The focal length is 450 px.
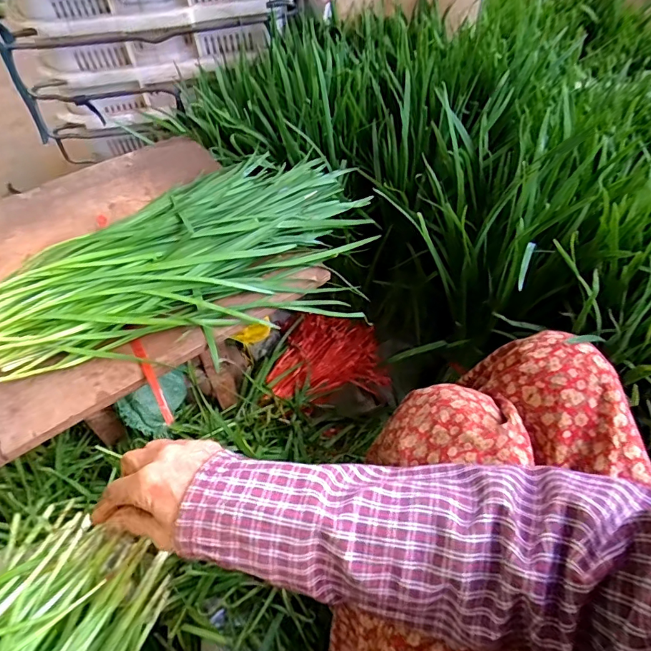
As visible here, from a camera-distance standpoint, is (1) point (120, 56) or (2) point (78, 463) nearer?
(2) point (78, 463)

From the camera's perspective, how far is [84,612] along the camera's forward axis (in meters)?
0.331

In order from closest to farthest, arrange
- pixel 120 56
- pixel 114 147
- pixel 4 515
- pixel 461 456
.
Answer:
pixel 461 456
pixel 4 515
pixel 120 56
pixel 114 147

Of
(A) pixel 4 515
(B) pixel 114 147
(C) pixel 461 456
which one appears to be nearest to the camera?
(C) pixel 461 456

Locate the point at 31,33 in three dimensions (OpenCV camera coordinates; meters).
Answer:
(-0.463, -0.460, 0.712)

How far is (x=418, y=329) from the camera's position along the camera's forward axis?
0.805 metres

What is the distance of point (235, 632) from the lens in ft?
1.701

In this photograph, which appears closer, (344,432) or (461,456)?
(461,456)

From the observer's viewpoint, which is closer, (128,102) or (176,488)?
(176,488)

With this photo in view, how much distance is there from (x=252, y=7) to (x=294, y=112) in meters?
0.200

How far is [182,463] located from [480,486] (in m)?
0.213

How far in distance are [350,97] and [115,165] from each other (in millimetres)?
385

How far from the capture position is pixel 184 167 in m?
0.710

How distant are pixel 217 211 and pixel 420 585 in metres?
0.458

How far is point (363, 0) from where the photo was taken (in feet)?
2.571

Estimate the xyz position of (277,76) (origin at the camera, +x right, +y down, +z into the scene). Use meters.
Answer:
(-0.079, -0.405, 0.735)

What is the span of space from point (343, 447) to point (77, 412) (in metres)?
0.409

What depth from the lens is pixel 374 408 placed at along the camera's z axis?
79.5cm

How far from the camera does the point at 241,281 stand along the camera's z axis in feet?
1.709

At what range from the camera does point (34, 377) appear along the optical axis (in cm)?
47.8

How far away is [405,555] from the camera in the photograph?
0.287m

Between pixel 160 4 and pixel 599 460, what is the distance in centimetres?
87.9

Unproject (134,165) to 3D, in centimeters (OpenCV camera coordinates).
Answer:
(-30.2, -25.3, 71.5)
